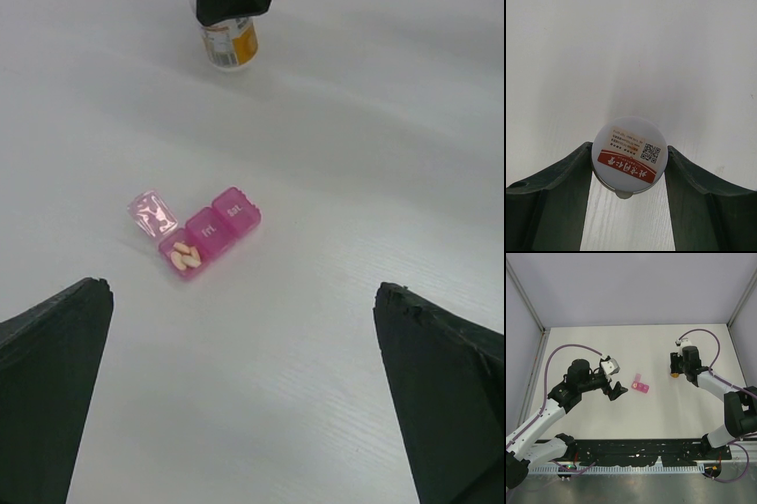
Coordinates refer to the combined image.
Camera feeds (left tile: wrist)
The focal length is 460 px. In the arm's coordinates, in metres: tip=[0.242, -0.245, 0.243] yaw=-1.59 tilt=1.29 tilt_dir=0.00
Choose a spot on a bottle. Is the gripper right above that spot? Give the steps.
Bottle: pixel (231, 43)
Going straight down, the gripper lands at: (266, 373)
Error right in the picture ~ -0.025 m
Error up in the picture ~ 0.293 m
Picture right, in the arm's axes = (cos(yaw), sin(yaw)) = (cos(-1.59), sin(-1.59)) = (-0.019, -1.000)
Picture up, in the arm's axes = (-sin(yaw), cos(yaw)) = (1.000, -0.019)
Move = error right * picture right + error up * picture up = -0.025 * (-0.019, -1.000) + 0.293 * (1.000, -0.019) = (0.293, 0.019) m
Goal = tip + move = (0.242, -0.245) + (0.293, 0.019) = (0.535, -0.226) m
Distance to move = sqrt(0.293**2 + 0.019**2) = 0.294 m
Lined up (within 0.02 m)? 0.294 >= 0.02, so no
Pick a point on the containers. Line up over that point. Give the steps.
Containers: pixel (210, 234)
Going straight down, the gripper lands at: (266, 373)
Error right in the picture ~ -0.043 m
Error up in the picture ~ 0.109 m
Picture right, in the arm's axes = (cos(yaw), sin(yaw)) = (cos(-1.59), sin(-1.59)) = (-0.019, -1.000)
Picture up, in the arm's axes = (-sin(yaw), cos(yaw)) = (1.000, -0.019)
Move = error right * picture right + error up * picture up = -0.043 * (-0.019, -1.000) + 0.109 * (1.000, -0.019) = (0.110, 0.041) m
Goal = tip + move = (0.242, -0.245) + (0.110, 0.041) = (0.352, -0.204) m
Distance to move = sqrt(0.110**2 + 0.041**2) = 0.117 m
Lined up to begin with (within 0.02 m)? 0.117 >= 0.02, so no
